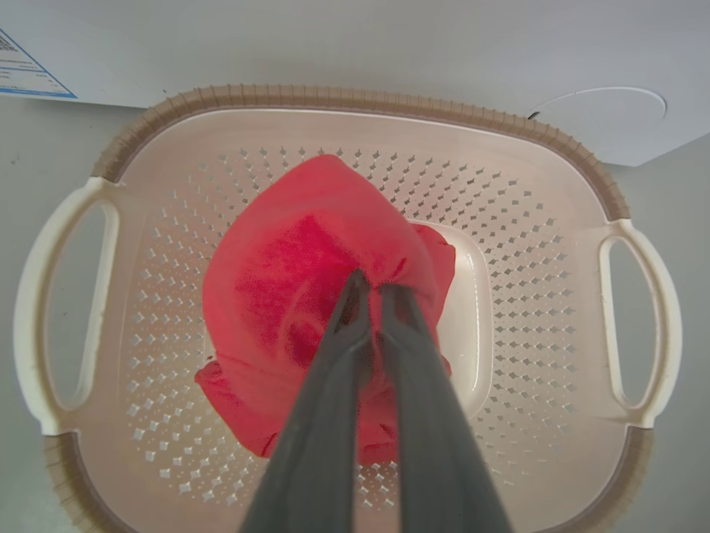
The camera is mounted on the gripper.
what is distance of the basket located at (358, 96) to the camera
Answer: 21.7 cm
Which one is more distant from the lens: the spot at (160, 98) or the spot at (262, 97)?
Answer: the spot at (160, 98)
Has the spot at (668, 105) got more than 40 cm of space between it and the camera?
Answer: no
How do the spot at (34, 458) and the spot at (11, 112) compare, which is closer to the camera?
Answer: the spot at (34, 458)
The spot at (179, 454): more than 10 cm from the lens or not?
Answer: yes
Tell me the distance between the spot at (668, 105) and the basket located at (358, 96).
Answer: 22.9 cm
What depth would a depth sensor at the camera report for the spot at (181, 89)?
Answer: 30.0 cm
